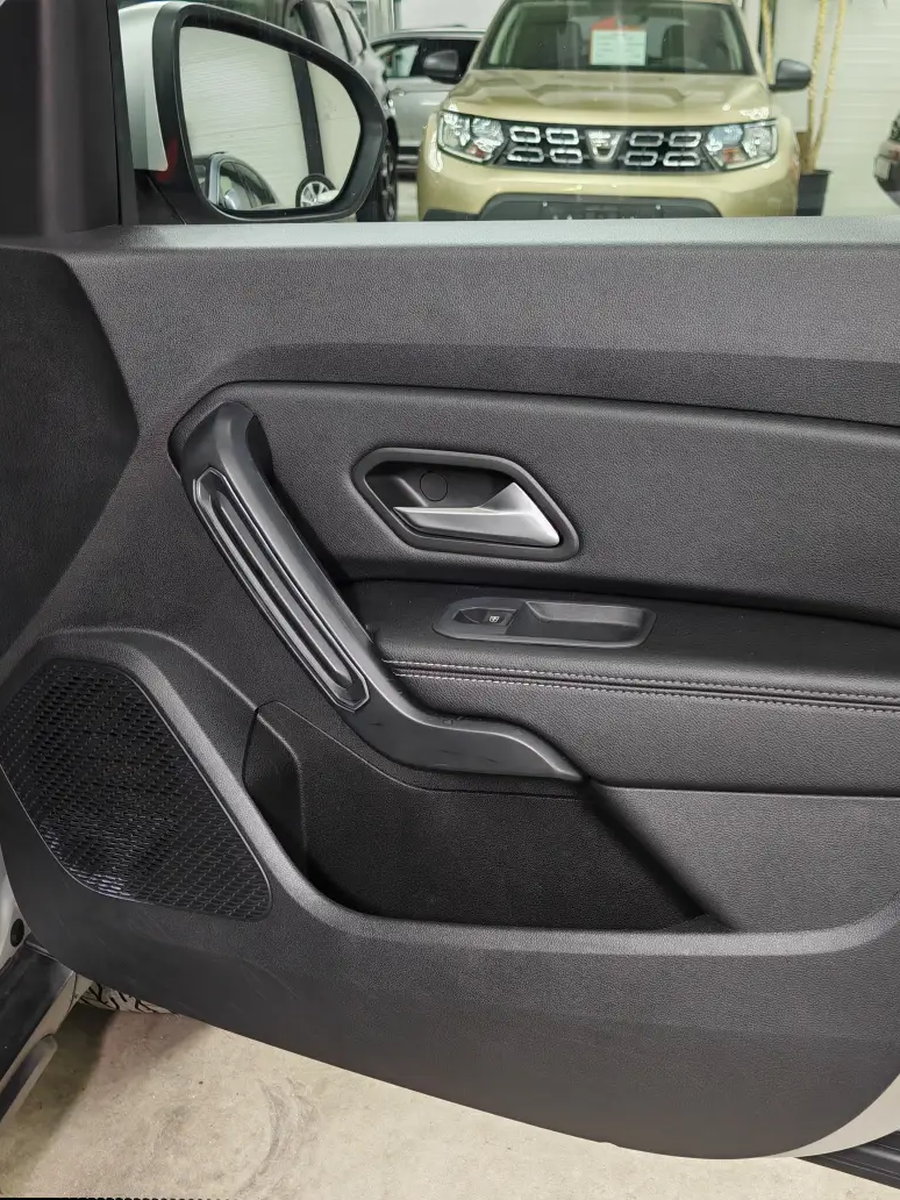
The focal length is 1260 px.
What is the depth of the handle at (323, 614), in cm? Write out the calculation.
Opposite edges: (221, 404), (563, 782)
True size: about 34.5 cm
Size in the image = sqrt((563 - 221)^2 + (782 - 404)^2) = 510 px
Distance = focal length * true size / size in the image = 1260 * 34.5 / 510 = 85.2 cm
